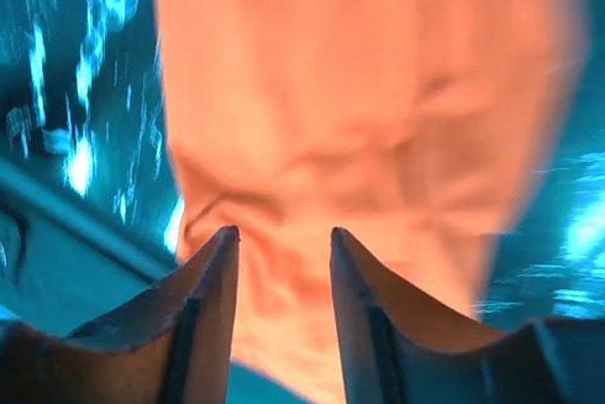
Question: Camera view: the orange cloth near (x=372, y=33) left or right of the gripper?
Answer: right

Question: Distance the end effector must still advance to draw even with the orange cloth near (x=372, y=33)?
Answer: 10.6 centimeters

